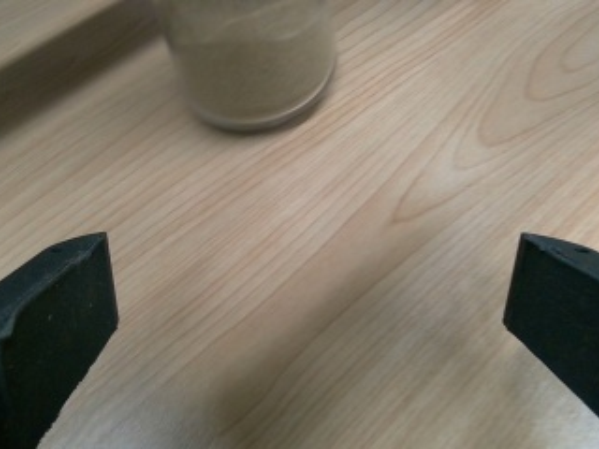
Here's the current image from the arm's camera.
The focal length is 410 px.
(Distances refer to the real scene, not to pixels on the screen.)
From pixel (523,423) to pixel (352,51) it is 19.0 centimetres.
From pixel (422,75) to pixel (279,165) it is 8.9 centimetres.
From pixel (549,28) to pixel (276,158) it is 16.0 centimetres.
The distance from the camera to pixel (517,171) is 17.3 centimetres.
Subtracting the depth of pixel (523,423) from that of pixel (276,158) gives 6.3 centimetres.
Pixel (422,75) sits 21.0 centimetres from the camera.
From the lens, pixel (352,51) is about 22.8 centimetres away.
